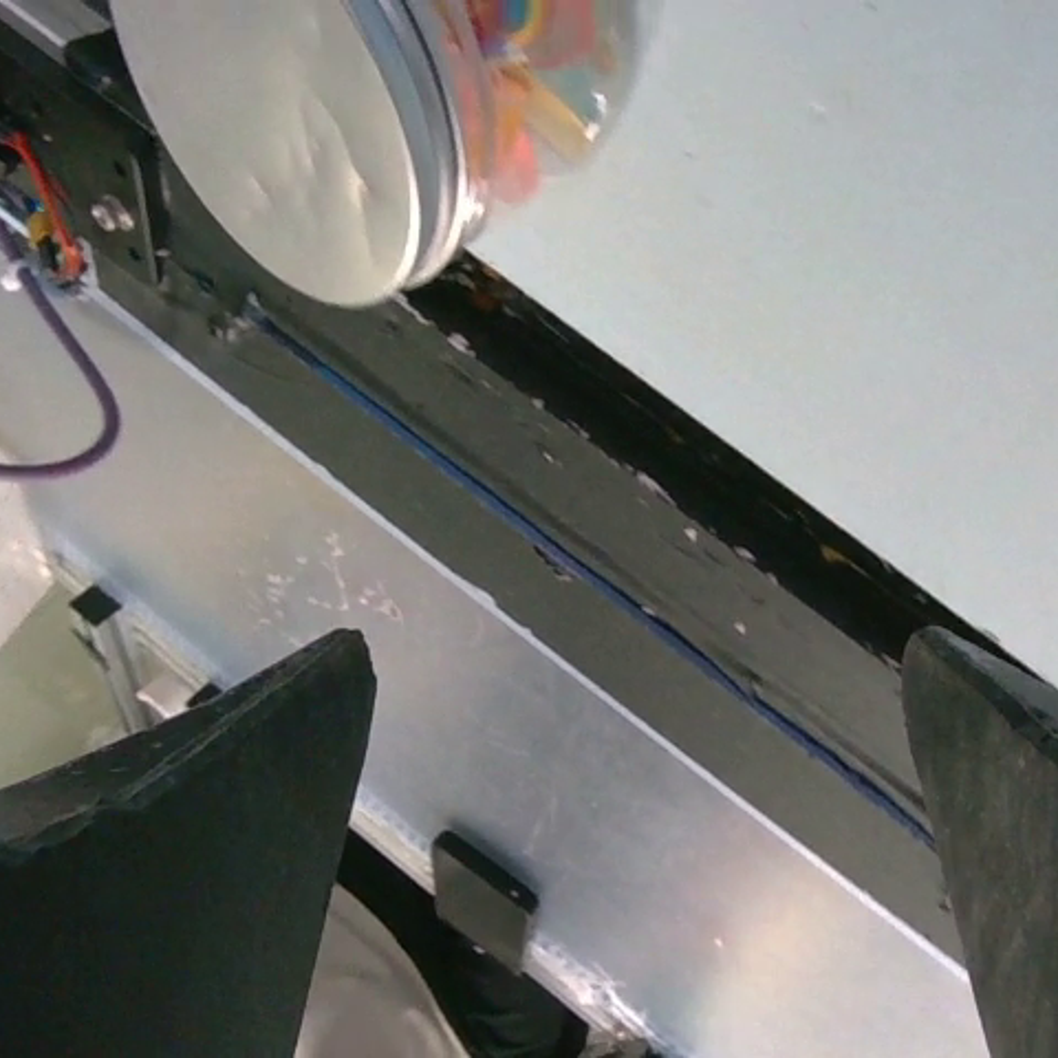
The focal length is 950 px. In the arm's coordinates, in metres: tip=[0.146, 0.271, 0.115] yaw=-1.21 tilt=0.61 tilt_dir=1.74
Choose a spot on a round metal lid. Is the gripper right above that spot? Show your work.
Round metal lid: pixel (296, 104)
Where the gripper would land: (907, 328)
Error right in the picture ≈ -0.096 m
Error up in the picture ≈ 0.053 m
Picture right, in the arm's axes = (cos(yaw), sin(yaw)) = (cos(-1.21), sin(-1.21)) = (0.353, -0.936)
Picture up, in the arm's axes = (-sin(yaw), cos(yaw)) = (0.936, 0.353)
Move = error right × picture right + error up × picture up = -0.096 × (0.353, -0.936) + 0.053 × (0.936, 0.353) = (0.016, 0.109) m
Goal = tip + move = (0.146, 0.271) + (0.016, 0.109) = (0.162, 0.380) m
Distance to move = √(0.016² + 0.109²) = 0.110 m
Lined up (within 0.02 m)? 0.110 ≥ 0.02, so no
